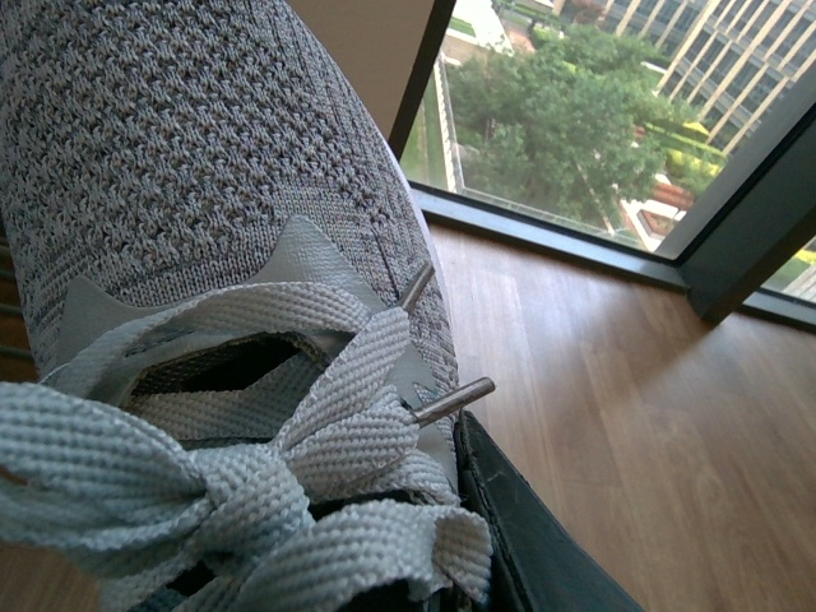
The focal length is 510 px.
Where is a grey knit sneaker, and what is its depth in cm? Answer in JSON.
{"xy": [191, 177], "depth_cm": 9.2}
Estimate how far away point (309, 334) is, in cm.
7.7
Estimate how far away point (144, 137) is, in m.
0.09
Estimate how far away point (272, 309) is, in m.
0.07
